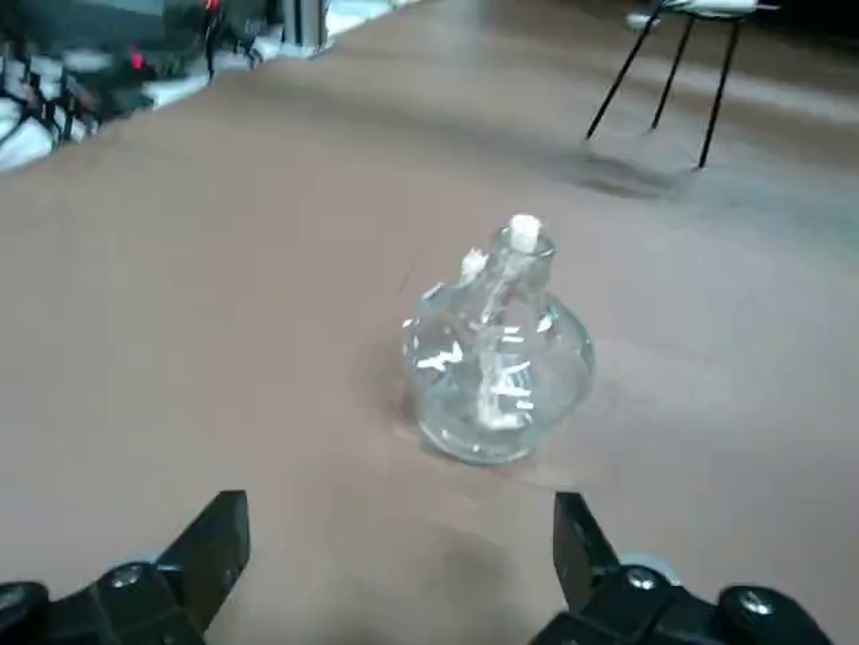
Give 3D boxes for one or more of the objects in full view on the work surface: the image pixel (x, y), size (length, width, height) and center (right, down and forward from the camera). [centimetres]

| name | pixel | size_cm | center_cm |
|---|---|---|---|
| clear glass bottle | [495, 362] | [7.9, 4.5, 9.1] | [2.8, 1.1, 20.8] |

